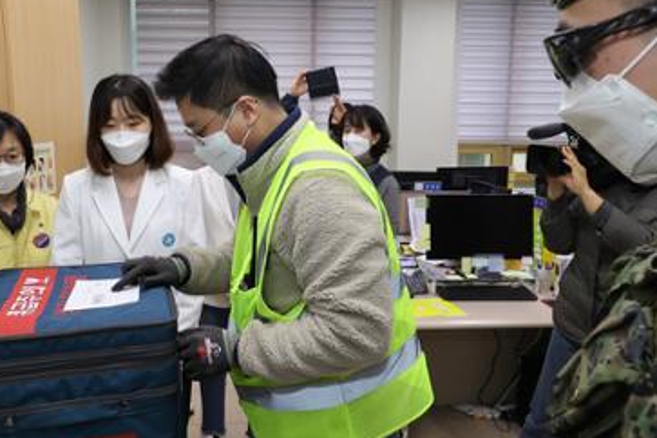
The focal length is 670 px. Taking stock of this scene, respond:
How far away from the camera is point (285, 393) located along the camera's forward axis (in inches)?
49.6

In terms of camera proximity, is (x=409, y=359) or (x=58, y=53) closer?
(x=409, y=359)

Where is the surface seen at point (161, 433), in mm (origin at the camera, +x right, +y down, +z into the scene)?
(-254, 327, 993)

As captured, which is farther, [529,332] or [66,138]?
[529,332]

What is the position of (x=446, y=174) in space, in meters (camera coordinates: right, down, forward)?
(0.78, -0.29, 4.61)

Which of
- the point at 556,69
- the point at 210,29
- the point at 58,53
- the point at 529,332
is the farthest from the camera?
the point at 210,29

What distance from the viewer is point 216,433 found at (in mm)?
2955

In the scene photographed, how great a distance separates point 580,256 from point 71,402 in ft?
5.72

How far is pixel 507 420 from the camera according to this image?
3443 mm

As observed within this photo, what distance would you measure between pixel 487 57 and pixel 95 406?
7.11 m

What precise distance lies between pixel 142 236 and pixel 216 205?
40 centimetres

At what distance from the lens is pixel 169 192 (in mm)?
2313

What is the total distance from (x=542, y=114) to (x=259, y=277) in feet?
22.3

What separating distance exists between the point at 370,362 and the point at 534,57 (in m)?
6.96

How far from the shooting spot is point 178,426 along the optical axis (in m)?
1.02

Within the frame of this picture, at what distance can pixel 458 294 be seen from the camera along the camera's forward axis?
307 cm

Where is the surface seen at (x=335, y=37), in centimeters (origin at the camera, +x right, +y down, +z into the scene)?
(6, -186, 717)

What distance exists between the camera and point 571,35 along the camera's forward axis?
28.9 inches

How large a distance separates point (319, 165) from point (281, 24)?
6.20 metres

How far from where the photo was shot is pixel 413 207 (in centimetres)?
398

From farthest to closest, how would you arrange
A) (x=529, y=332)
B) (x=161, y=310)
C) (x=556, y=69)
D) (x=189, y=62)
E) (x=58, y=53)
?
(x=529, y=332) > (x=58, y=53) > (x=189, y=62) > (x=161, y=310) > (x=556, y=69)

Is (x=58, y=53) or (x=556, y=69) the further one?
(x=58, y=53)

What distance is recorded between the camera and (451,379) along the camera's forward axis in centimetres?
358
